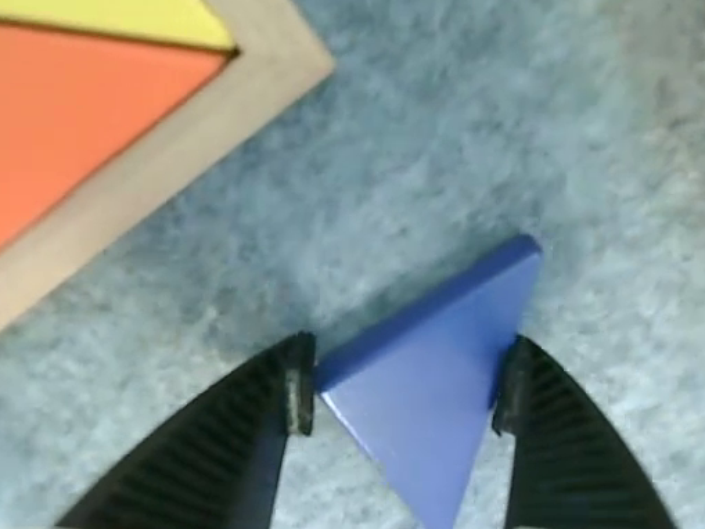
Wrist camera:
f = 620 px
Query: In this photo, does the wooden tray at pixel (x=108, y=190) lie less than 20 cm from the point the shot was taken from?
Result: yes
Query: Find the distance between the blue triangle at pixel (x=432, y=409) and the wooden tray at pixel (x=108, y=190). Answer in cm.
Result: approx. 6.7 cm
Query: The spot at (x=687, y=321) is how far from the camera (cm)?
Result: approx. 12.8 cm
Query: Which is closer: the spot at (x=298, y=528), the spot at (x=320, y=263)?
Result: the spot at (x=320, y=263)
Query: Less than 30 cm between the lens and the blue triangle at pixel (x=432, y=409)?
Result: yes
Query: Tell me how far into the scene the spot at (x=323, y=367) sits, measured from the camera. Answer in cm.
Result: approx. 11.6 cm
